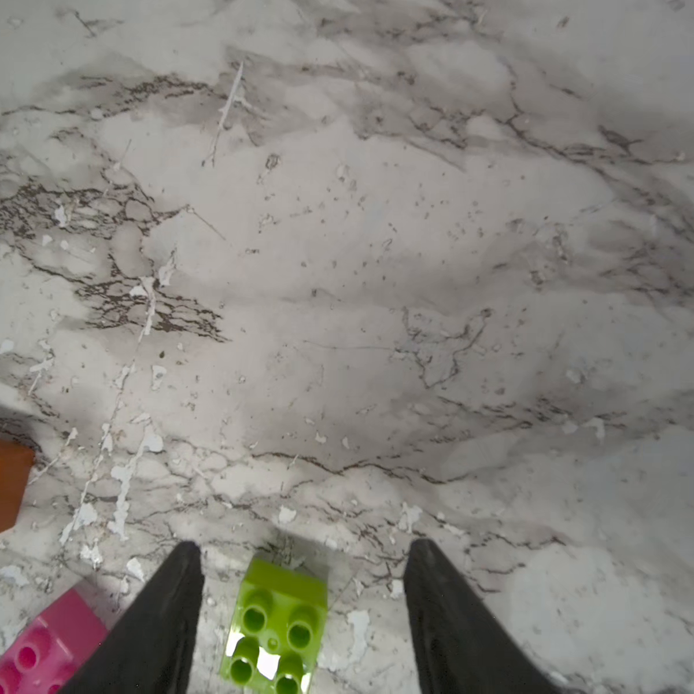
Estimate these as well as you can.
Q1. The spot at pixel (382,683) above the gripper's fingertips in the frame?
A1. No

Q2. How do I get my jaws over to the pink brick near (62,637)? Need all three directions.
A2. Left: 8.5 cm / down: 6.3 cm / forward: 1.9 cm

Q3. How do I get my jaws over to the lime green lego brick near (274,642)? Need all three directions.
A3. Left: 0.7 cm / down: 5.3 cm / forward: 1.3 cm

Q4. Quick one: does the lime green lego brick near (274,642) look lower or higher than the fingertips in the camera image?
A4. Lower

